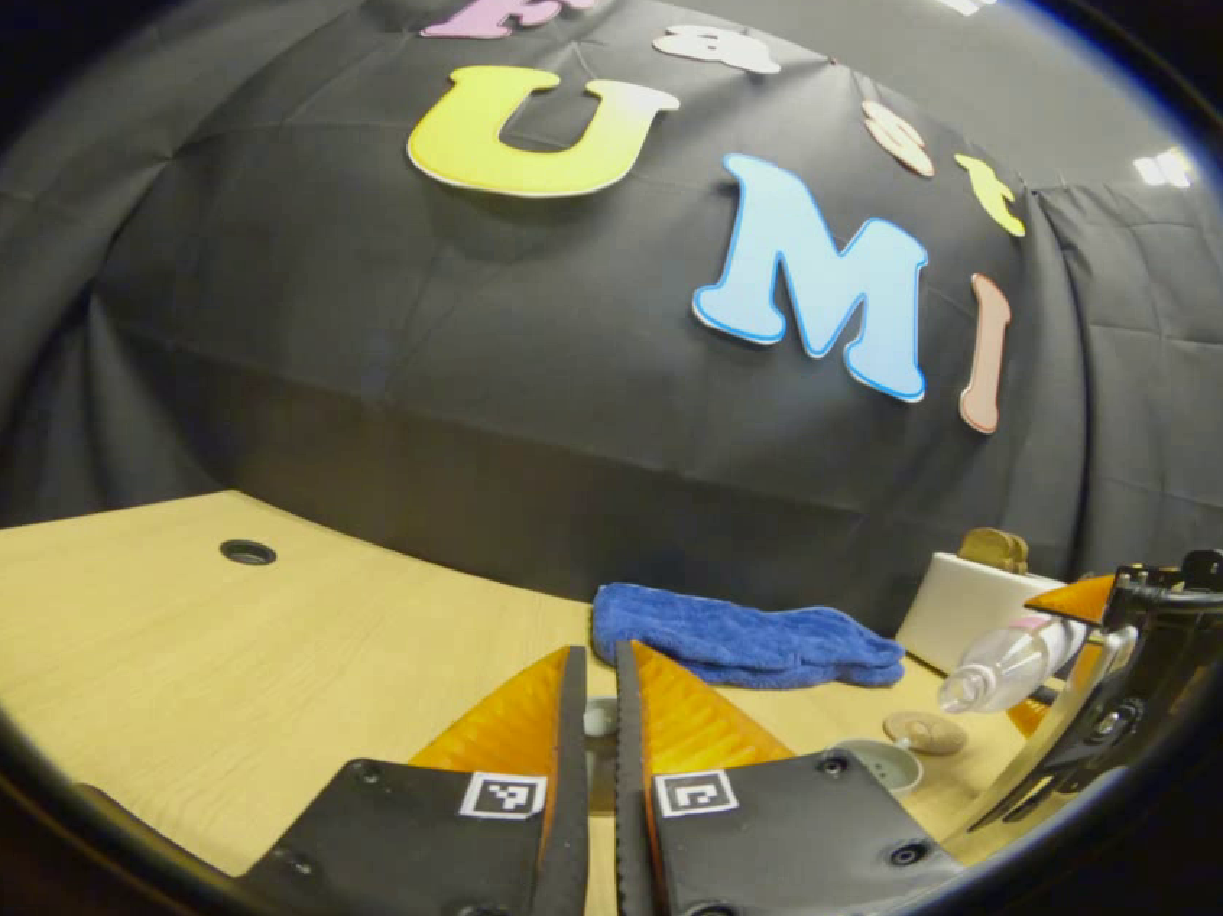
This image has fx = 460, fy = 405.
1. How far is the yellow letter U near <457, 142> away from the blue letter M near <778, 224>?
~44.7 centimeters
